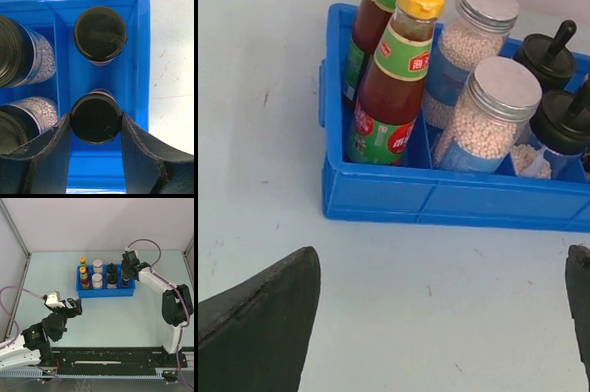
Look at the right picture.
Query: If I drew a straight line from the surface at (510, 305) to the blue tray @ (472, 201), how long would it be?
Result: ~0.103 m
Query: If I drew a straight line from the surface at (568, 164) to the surface at (287, 187), how long would it be?
Result: ~0.280 m
Query: If I drew a straight line from the surface at (305, 187) to the surface at (241, 235), how long would it be?
Result: ~0.072 m
Query: If I drew a straight line from the surface at (474, 247) to the surface at (432, 314), how long would it be?
Result: ~0.084 m
Query: If I'm looking through this camera, how far away is the blue tray @ (472, 201)?
Result: ~0.418 m
